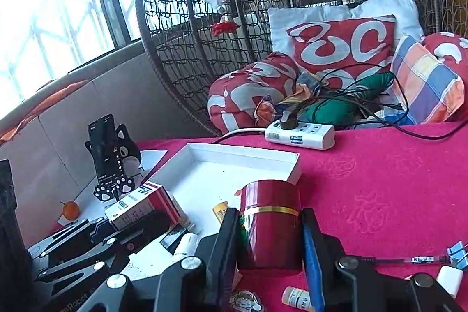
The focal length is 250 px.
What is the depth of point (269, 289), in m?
0.252
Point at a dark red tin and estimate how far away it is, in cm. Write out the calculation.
Location: (270, 225)
Edges: (243, 225), (300, 225)
Apparent size = 300 - 243 = 57 px
Actual size: about 2.5 cm
Distance = focal length * actual size / apparent size = 250 * 2.5 / 57 = 11.0 cm
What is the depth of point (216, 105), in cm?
59.9
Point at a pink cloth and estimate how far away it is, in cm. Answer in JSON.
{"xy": [457, 192], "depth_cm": 27.3}
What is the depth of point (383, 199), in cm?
31.4
